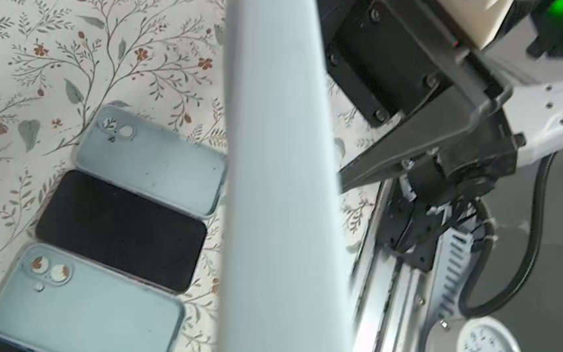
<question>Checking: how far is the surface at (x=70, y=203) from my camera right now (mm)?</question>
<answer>404 mm.</answer>
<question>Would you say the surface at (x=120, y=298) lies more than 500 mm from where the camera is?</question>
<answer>No.</answer>
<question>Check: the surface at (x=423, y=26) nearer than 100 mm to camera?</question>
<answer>No.</answer>
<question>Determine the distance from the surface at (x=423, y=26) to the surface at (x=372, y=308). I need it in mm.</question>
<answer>333 mm.</answer>
